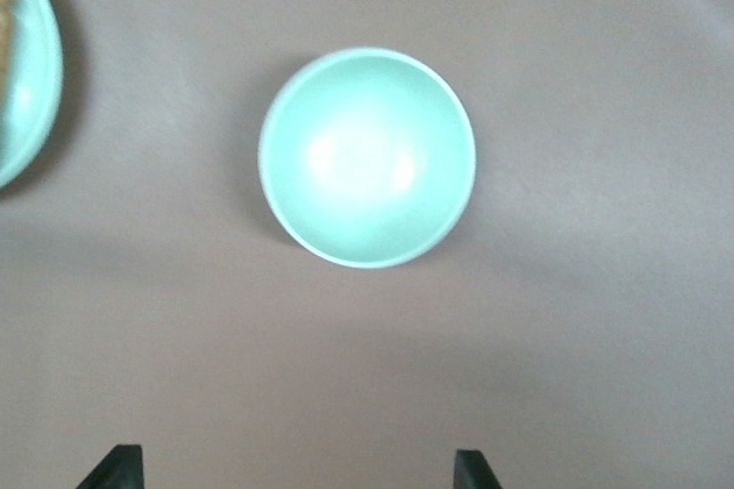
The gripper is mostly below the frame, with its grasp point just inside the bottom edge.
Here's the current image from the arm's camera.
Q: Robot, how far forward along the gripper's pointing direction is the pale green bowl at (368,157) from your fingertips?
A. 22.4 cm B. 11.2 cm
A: A
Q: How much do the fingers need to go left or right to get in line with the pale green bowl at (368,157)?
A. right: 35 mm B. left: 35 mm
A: A
